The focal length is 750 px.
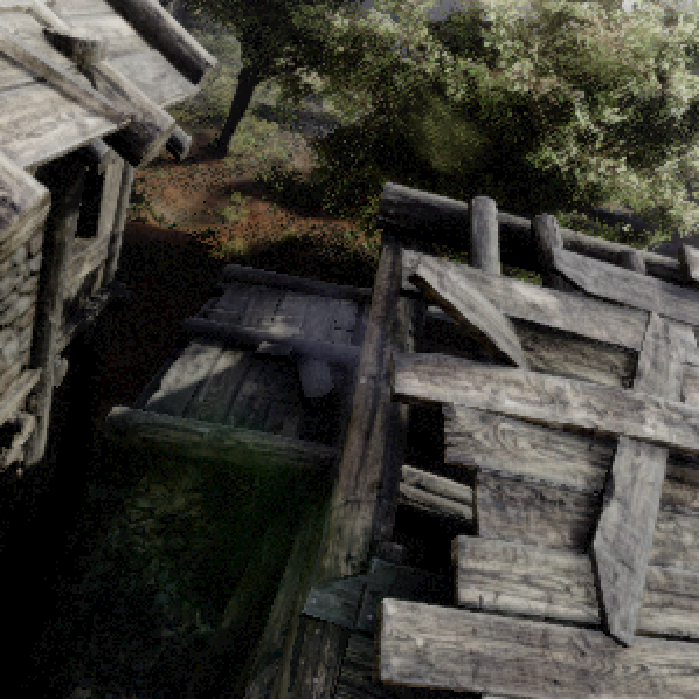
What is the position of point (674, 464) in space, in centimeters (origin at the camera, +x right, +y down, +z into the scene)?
(229, 78, 532)

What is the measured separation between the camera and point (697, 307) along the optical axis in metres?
6.16

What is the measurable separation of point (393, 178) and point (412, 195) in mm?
6404

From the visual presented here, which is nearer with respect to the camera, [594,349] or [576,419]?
[576,419]

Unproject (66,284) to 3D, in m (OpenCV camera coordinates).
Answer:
(-2.77, -0.69, 7.58)

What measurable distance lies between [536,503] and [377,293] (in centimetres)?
225

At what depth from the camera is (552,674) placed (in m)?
4.36

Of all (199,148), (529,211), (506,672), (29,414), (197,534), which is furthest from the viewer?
(199,148)

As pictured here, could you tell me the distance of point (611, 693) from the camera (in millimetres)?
4400

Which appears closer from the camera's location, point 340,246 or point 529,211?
point 529,211

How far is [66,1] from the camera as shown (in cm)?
718

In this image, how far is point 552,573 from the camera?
460 centimetres

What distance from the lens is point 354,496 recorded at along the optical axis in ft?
17.5

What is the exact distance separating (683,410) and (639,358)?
0.47 meters

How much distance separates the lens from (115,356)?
14.5 meters

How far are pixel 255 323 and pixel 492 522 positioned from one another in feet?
20.8

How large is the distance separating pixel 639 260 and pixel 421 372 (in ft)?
8.43

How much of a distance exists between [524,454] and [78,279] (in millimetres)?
5552

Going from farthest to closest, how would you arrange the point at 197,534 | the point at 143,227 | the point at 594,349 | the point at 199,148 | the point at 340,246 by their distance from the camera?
the point at 199,148 → the point at 340,246 → the point at 143,227 → the point at 197,534 → the point at 594,349

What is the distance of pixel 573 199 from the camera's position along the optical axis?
1307 centimetres

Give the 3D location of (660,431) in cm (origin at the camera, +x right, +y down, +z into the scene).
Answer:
(218, 55, 526)

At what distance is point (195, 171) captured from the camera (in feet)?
69.1

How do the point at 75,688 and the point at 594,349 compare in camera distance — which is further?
the point at 75,688
